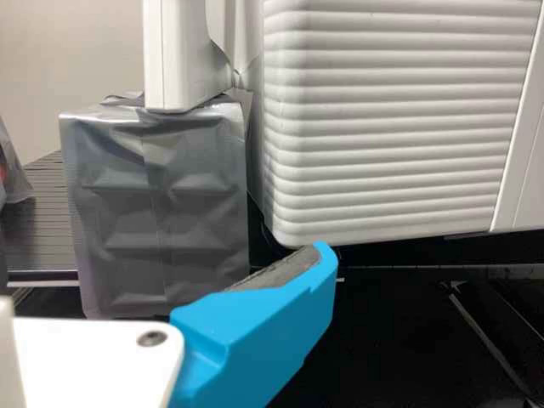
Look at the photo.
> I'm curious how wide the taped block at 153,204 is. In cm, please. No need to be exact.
It measures about 9 cm.
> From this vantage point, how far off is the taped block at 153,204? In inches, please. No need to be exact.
I'd say 8 in.
